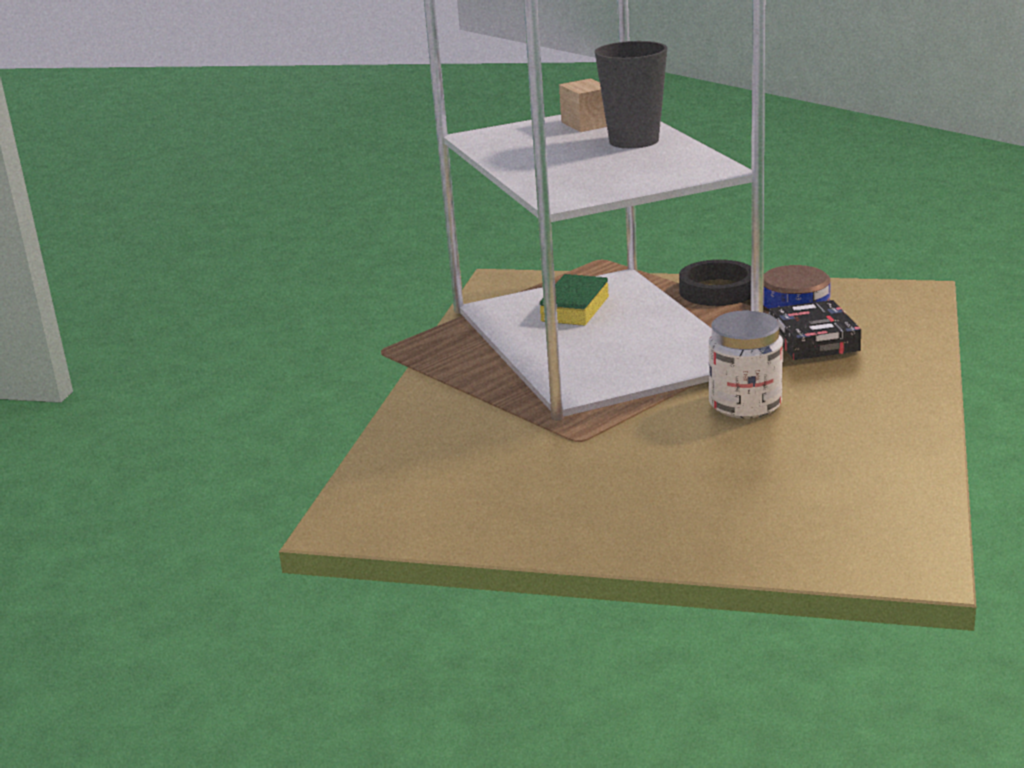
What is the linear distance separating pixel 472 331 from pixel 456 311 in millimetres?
63

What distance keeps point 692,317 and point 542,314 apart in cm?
18.2

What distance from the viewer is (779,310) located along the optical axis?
1.69 metres

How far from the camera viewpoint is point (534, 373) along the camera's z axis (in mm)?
1626

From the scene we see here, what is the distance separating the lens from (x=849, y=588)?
122.9 cm

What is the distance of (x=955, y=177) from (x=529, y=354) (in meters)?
3.24

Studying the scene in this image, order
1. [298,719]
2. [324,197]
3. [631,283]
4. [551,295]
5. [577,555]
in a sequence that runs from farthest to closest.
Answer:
[324,197] > [298,719] > [631,283] > [551,295] > [577,555]

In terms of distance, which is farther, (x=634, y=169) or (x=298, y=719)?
(x=298, y=719)

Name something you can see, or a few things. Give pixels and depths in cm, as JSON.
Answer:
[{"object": "sponge", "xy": [578, 298], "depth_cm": 174.0}]

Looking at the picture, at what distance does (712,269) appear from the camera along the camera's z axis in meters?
1.85

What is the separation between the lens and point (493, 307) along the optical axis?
1.81 metres

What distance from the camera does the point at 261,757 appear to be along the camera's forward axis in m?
2.29

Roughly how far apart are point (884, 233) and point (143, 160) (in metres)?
2.77

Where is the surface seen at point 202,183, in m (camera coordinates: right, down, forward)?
(-1.090, -0.706, 5.048)

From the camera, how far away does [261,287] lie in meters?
4.12

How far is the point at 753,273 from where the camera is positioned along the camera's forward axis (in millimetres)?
1557

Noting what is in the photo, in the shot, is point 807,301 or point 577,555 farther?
point 807,301

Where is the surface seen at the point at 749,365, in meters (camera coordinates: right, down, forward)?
(0.246, -0.019, 1.482)
